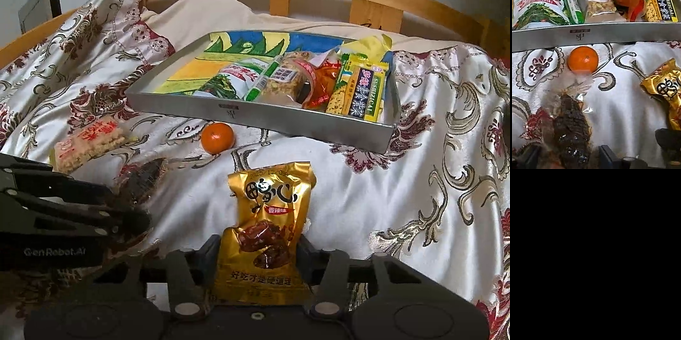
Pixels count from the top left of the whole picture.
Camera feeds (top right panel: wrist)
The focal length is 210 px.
> what depth is the orange near (583, 58) at
[A] 34.4 cm
[B] 22.4 cm
[C] 14.6 cm
B
> Estimate the distance between the camera and the grey tray near (567, 36).
[A] 12.4 cm
[B] 24.3 cm
[C] 6.3 cm
[D] 47.6 cm
B
> 1.7 cm of clearance, enough for the orange near (583, 58)?
[A] No
[B] Yes
A
